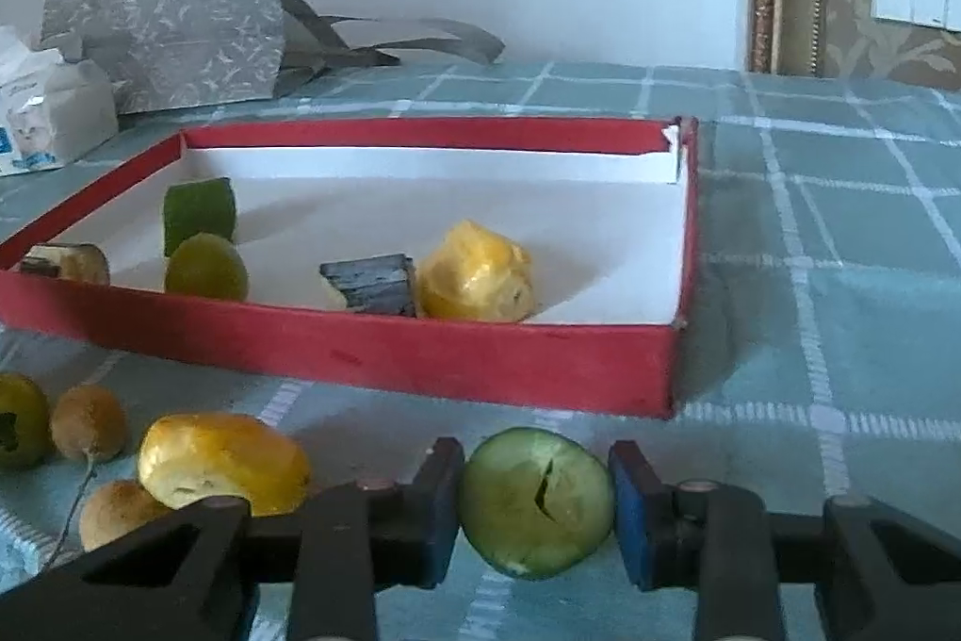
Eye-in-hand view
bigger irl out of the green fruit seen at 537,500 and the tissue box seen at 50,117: the tissue box
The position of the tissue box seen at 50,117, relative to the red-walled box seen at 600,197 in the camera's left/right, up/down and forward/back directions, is 0.426m to the left, 0.091m up and 0.106m forward.
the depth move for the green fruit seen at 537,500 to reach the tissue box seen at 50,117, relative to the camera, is farther
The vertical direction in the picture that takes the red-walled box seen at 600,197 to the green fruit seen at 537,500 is down.
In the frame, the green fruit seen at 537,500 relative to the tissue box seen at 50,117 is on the right.
